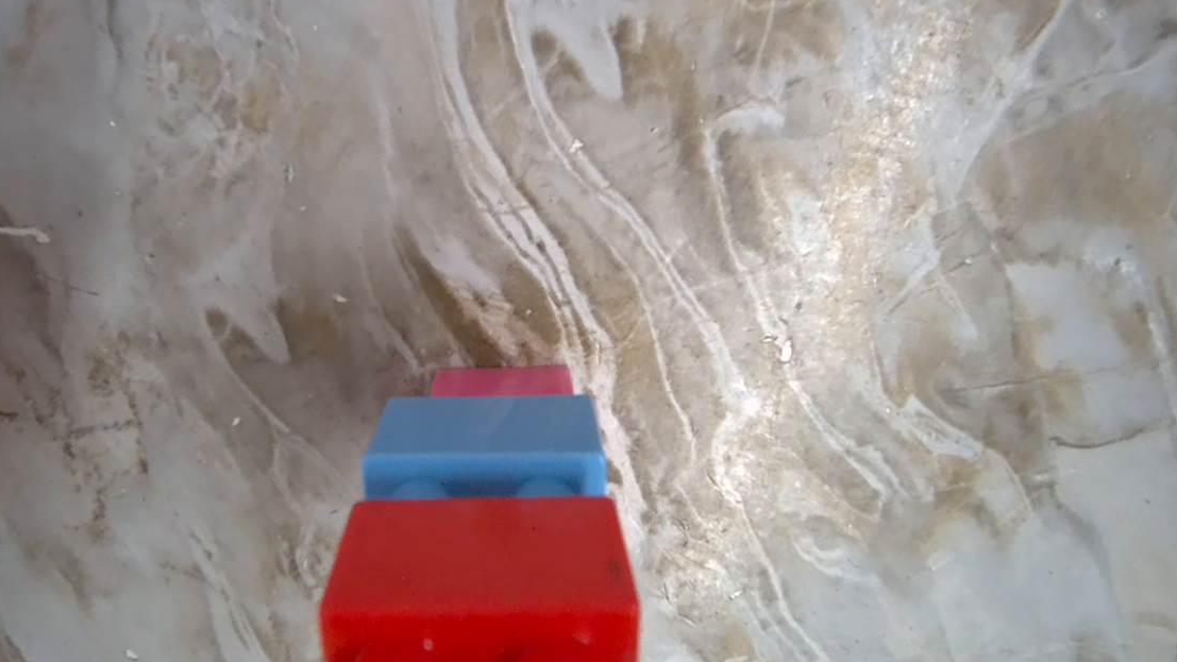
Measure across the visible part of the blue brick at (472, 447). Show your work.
Physical span ≈ 3.0 cm
Edge pixels: (369, 449), (601, 445)
Apparent span = √((601 - 369)² + (449 - 445)²) = 232 px
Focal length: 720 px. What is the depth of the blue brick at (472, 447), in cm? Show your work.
Depth = focal length × physical span / apparent span = 720 × 3.0 / 232 = 9.3 cm
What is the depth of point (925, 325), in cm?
16.2
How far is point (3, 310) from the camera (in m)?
0.171
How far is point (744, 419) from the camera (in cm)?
17.1
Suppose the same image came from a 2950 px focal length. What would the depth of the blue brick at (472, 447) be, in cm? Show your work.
Depth = focal length × physical span / apparent span = 2950 × 3.0 / 232 = 38.1 cm
